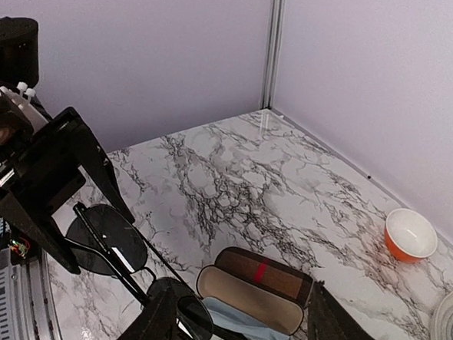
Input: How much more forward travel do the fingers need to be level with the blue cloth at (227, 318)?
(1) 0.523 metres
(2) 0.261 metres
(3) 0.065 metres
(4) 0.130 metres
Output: 4
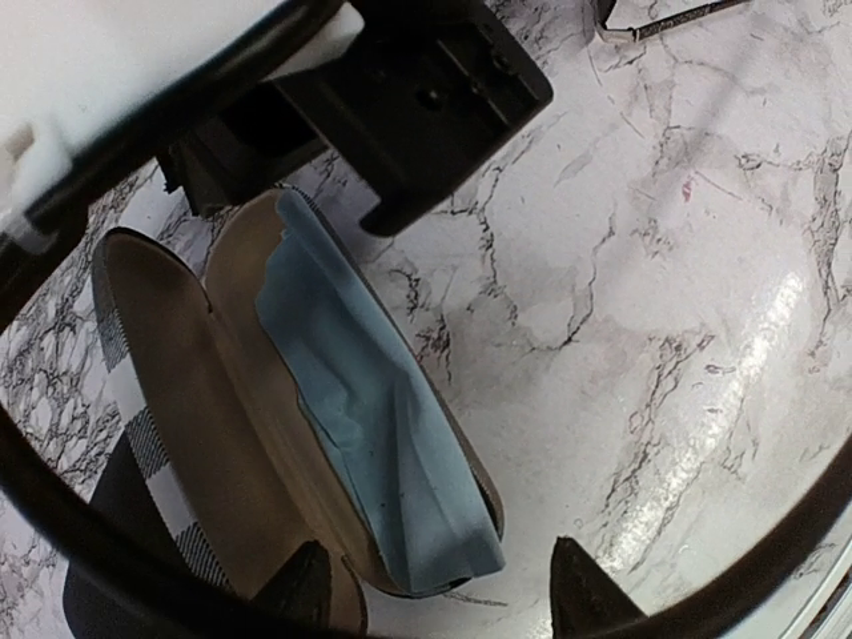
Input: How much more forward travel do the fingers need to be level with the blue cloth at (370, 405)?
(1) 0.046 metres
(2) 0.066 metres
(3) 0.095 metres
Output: 2
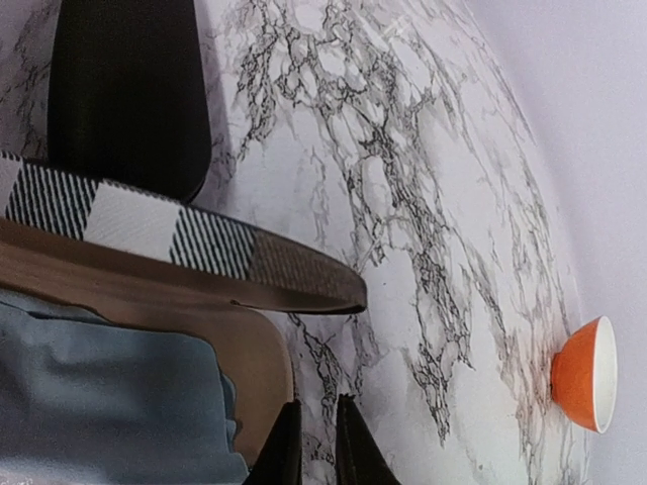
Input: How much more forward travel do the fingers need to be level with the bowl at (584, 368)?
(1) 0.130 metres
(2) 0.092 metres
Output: 2
